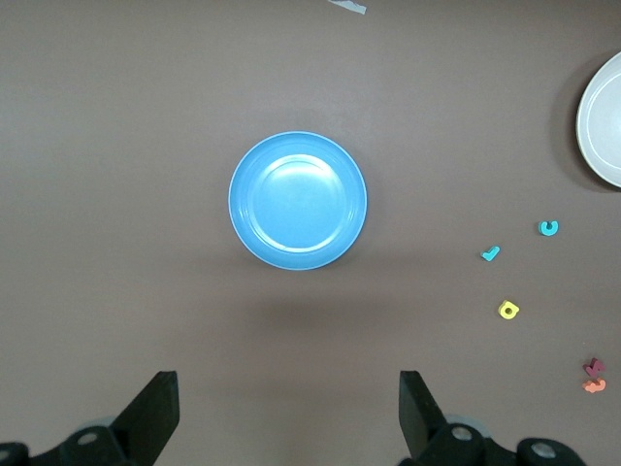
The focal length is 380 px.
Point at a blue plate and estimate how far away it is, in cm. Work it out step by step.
Pixel: (298, 191)
Endpoints: (297, 131), (297, 269)
Span in pixels = 269 - 131 = 138 px
Physical span ≈ 19.6 cm
Depth = focal length · physical span / span in pixels = 380 · 19.6 / 138 = 54.0 cm
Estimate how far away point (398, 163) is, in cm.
54.6
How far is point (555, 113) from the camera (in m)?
0.529
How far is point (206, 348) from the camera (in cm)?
59.6
